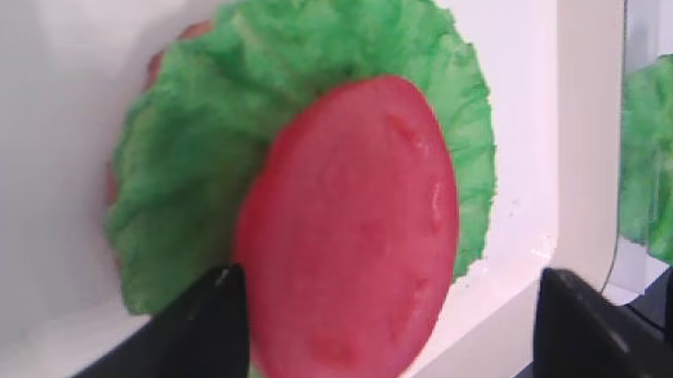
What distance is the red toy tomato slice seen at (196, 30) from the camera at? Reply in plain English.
From the lens, the red toy tomato slice seen at (196, 30) is about 13.8 cm away.
